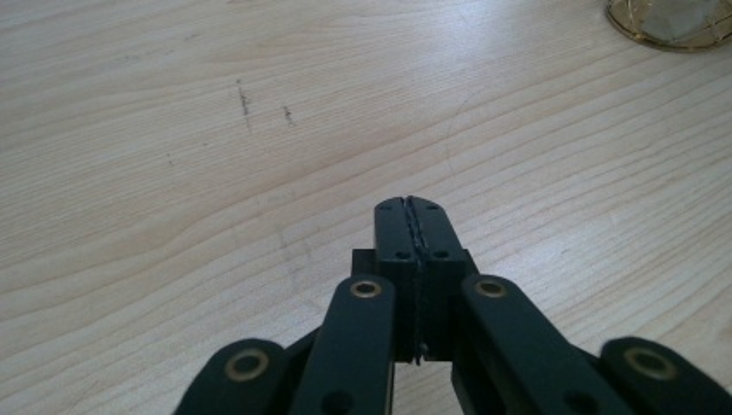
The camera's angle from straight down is 30 degrees.
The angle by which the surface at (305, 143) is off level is 0 degrees.
